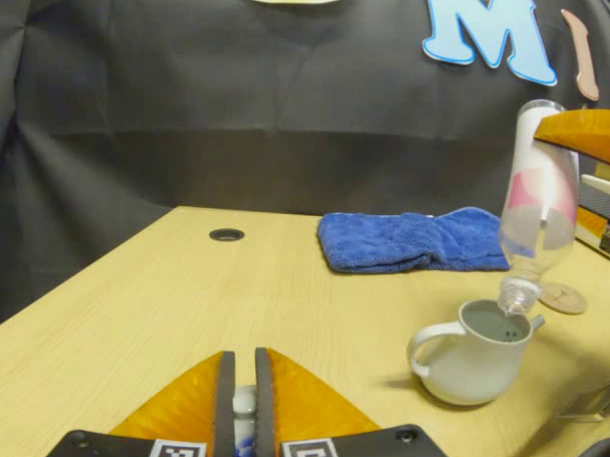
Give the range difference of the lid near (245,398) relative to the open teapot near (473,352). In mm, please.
Just about -90 millimetres.
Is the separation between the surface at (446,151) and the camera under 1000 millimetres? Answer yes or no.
yes
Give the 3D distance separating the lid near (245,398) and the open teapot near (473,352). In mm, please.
About 168 millimetres, straight-line.
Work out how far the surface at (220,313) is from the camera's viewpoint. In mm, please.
309 millimetres, roughly.
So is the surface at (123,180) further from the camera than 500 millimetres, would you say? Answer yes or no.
yes
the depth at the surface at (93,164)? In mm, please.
The surface at (93,164) sits about 590 millimetres away.
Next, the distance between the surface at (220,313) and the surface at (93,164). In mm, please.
540 millimetres
